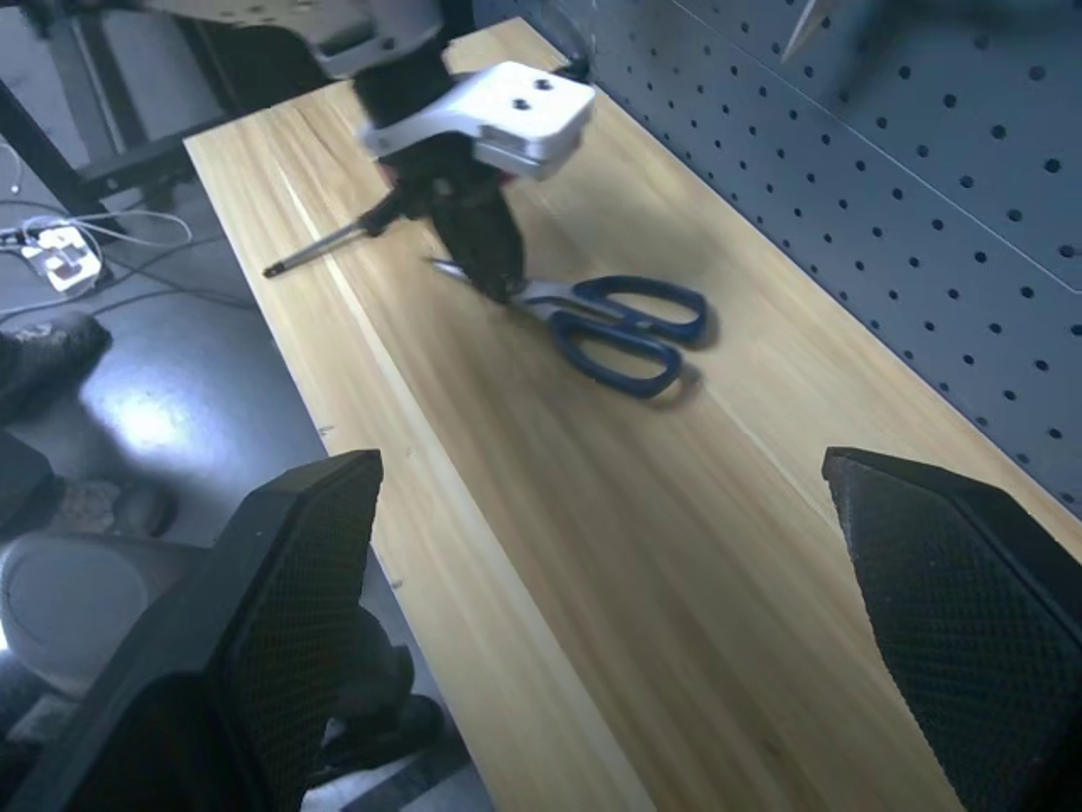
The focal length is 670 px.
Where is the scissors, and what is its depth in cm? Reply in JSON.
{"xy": [562, 305], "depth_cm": 39.7}
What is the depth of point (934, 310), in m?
0.34
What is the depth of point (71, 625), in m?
0.30
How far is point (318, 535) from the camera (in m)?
0.08
